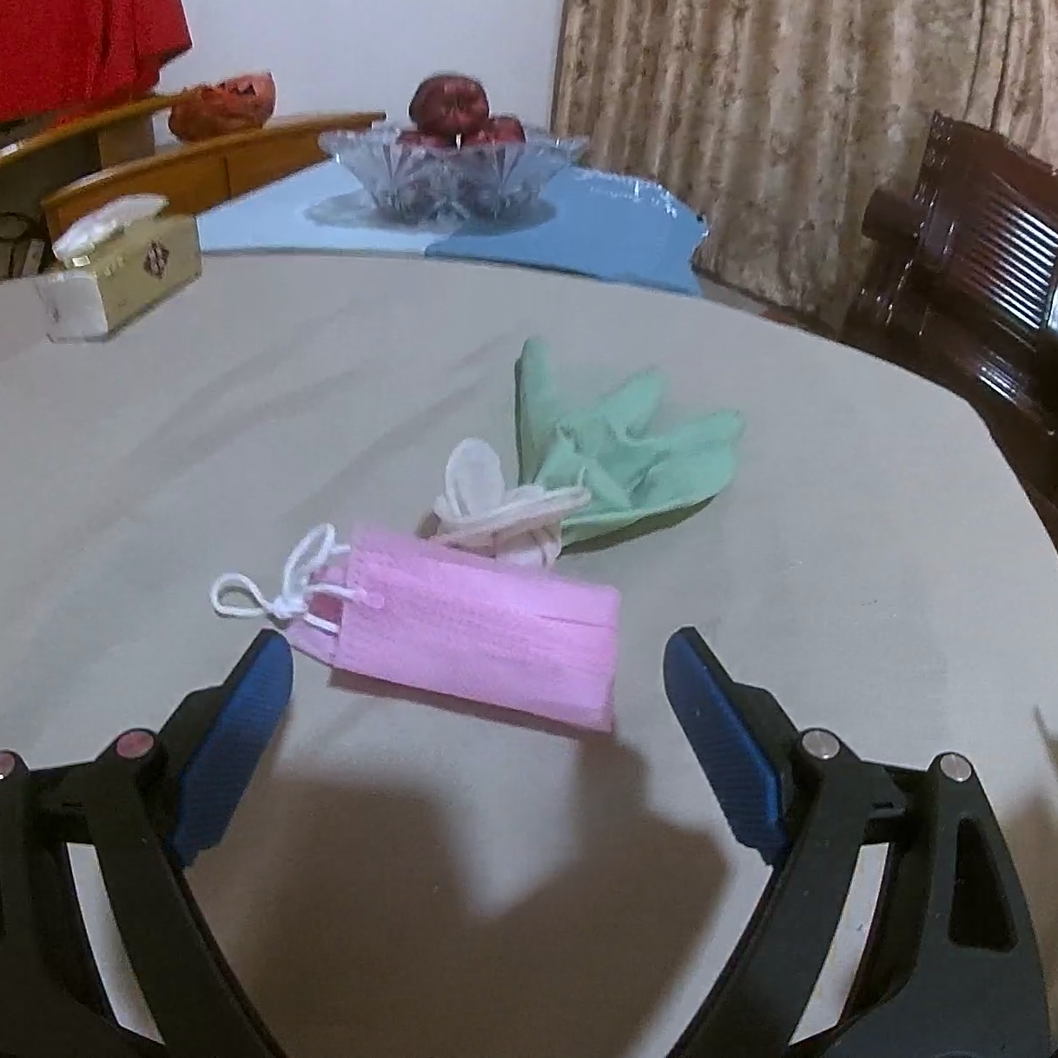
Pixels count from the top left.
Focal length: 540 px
Question: Suppose a toss meant for the pink face mask seen at (386, 605) hit the green rubber glove seen at (641, 475) instead. Did it go wide to the right or left of the target, as seen by the camera?
Answer: right

Question: If the camera fired its flash, would the green rubber glove seen at (641, 475) catch less of that light than the pink face mask seen at (386, 605)?
Answer: yes

Question: Suppose a cable pulls the pink face mask seen at (386, 605) and the green rubber glove seen at (641, 475) toward the lens at the same speed. Does the green rubber glove seen at (641, 475) arrive first?
Answer: no

Question: If you stood opposite the camera facing the lens, which side is the tissue box seen at (144, 263) on, left or right?
Answer: right

Question: If this image had been mistakenly mirrored left-to-right, on which side of the pink face mask seen at (386, 605) would the green rubber glove seen at (641, 475) appear, right or left?
Answer: left

